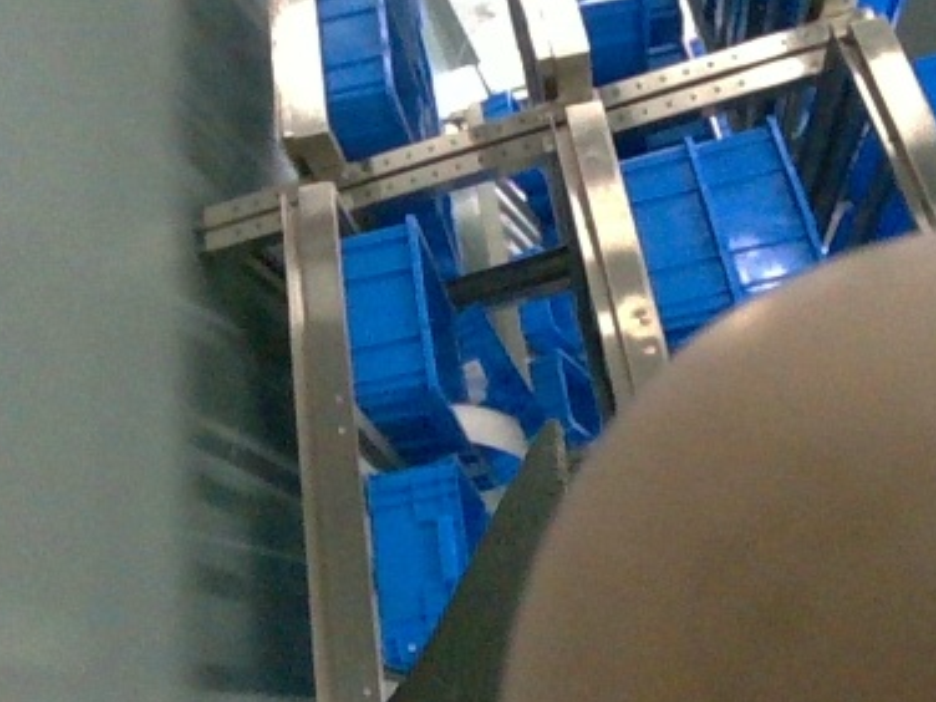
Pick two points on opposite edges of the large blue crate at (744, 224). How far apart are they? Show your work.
Physical span ≈ 30.6 cm
Opposite edges: (646, 255), (807, 205)
Span in pixels = √((807 − 646)² + (255 − 205)²) = 169 px
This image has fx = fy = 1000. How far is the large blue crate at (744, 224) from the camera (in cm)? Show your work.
Distance = focal length × physical span ÷ span in pixels = 1000 × 30.6 ÷ 169 = 181.1 cm
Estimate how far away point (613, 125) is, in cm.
205.5
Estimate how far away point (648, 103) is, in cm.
205.2
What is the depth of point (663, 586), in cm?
6.9
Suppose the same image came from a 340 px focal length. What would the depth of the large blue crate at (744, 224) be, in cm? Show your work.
Distance = focal length × physical span ÷ span in pixels = 340 × 30.6 ÷ 169 = 61.6 cm
